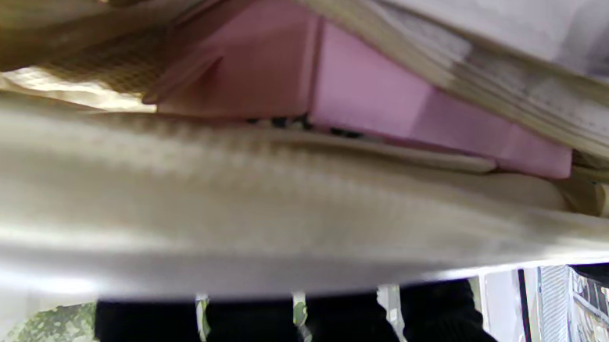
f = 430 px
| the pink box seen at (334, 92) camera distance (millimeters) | 74 |
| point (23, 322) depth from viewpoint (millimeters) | 559 |
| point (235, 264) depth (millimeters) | 70 |
